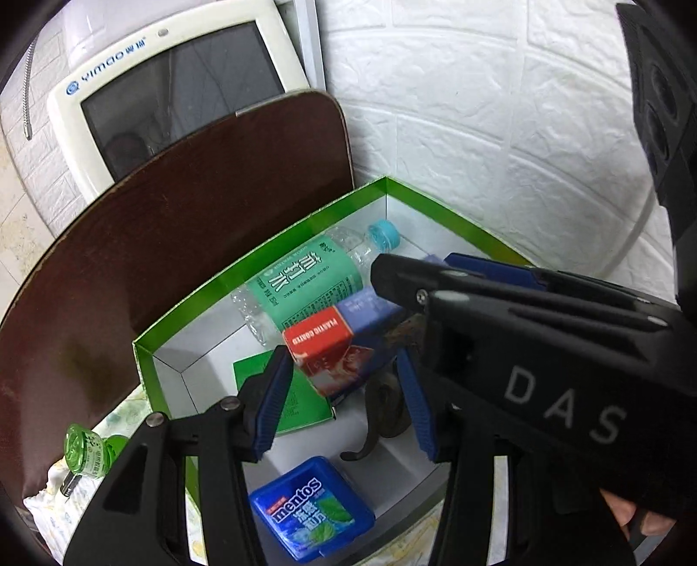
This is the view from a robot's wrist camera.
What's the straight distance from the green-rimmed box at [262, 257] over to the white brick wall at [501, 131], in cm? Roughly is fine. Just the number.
19
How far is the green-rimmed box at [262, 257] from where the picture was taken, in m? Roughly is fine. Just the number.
0.20
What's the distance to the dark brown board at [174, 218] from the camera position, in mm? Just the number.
140
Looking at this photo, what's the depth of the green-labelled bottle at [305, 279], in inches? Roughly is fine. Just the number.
7
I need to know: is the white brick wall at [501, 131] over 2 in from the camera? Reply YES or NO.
YES
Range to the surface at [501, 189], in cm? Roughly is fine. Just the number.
16
